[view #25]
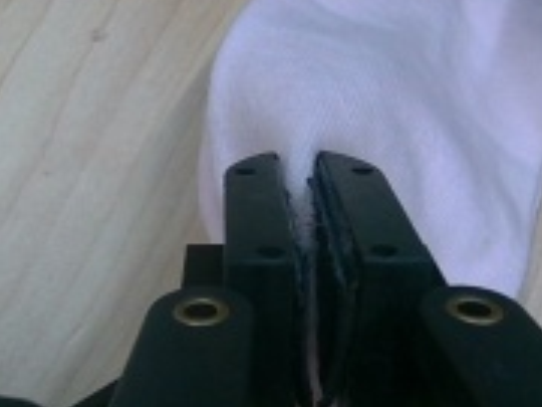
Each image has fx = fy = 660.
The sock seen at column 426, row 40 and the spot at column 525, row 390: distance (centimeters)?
~12.5 cm
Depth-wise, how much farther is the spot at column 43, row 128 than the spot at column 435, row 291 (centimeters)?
~7.5 cm
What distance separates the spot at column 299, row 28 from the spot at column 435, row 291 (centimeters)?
~9.6 cm
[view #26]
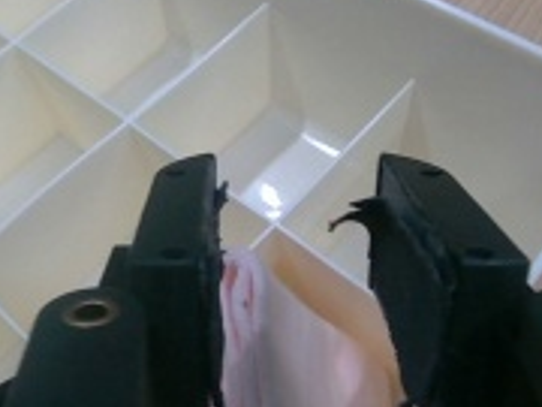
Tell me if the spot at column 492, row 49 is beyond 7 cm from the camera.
Yes
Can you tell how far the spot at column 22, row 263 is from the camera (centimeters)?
~18.5 cm
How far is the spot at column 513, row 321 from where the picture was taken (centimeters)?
~7.8 cm
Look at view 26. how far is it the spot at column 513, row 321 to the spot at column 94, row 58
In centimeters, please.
~20.8 cm
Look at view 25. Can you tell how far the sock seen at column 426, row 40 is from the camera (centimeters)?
~17.1 cm
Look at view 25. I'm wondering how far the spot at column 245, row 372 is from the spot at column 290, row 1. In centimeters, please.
~12.3 cm
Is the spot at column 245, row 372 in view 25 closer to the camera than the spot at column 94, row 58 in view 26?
Yes
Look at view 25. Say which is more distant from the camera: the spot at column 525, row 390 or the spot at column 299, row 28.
The spot at column 299, row 28
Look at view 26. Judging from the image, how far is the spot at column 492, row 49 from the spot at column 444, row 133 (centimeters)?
~3.7 cm
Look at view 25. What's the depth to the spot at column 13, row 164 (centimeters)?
~14.9 cm
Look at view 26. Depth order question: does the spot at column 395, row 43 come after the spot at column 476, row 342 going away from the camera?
Yes
